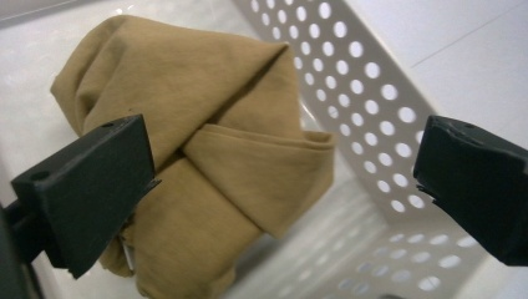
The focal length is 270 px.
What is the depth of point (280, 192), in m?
0.108
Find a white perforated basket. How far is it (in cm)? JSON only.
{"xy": [366, 101], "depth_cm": 15.9}
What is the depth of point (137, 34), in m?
0.125
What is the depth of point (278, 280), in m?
0.165
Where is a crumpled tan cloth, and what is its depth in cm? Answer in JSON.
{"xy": [206, 155], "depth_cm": 10.7}
